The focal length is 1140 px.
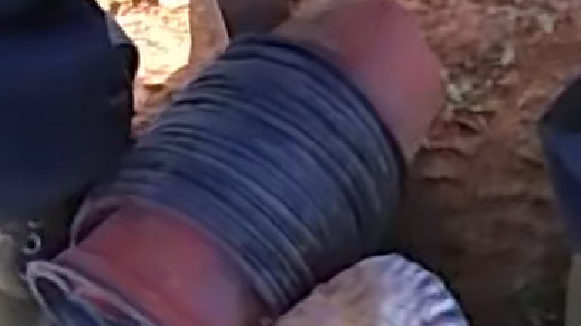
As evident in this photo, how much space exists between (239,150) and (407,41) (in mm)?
105

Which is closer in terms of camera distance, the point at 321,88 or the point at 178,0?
the point at 321,88

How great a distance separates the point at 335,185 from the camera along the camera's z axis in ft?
1.404

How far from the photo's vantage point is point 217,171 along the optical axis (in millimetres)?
408

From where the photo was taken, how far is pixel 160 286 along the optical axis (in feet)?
1.302

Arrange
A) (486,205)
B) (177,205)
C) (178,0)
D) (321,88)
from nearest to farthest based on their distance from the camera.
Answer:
(177,205)
(321,88)
(486,205)
(178,0)

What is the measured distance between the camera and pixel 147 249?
40.3cm

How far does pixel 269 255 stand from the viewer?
40.2cm

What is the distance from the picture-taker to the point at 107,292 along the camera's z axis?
0.386 metres

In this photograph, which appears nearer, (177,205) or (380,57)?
(177,205)

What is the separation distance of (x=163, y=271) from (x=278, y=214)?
0.046 meters

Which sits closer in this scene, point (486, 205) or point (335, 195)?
point (335, 195)

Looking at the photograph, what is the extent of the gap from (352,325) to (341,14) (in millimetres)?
149

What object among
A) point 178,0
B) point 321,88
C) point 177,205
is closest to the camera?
point 177,205

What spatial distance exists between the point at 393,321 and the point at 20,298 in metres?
0.154

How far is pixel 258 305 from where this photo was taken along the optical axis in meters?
0.401

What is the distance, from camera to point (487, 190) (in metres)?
0.513

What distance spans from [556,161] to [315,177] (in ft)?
0.284

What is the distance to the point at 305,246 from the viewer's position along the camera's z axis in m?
0.411

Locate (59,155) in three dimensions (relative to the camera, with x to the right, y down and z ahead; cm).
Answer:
(-8.0, -0.2, 39.0)

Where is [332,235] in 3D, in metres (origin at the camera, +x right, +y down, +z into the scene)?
(0.015, 0.027, 0.421)

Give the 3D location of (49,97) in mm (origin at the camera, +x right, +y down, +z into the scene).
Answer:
(-81, -22, 380)

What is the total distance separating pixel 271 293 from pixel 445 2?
9.31 inches
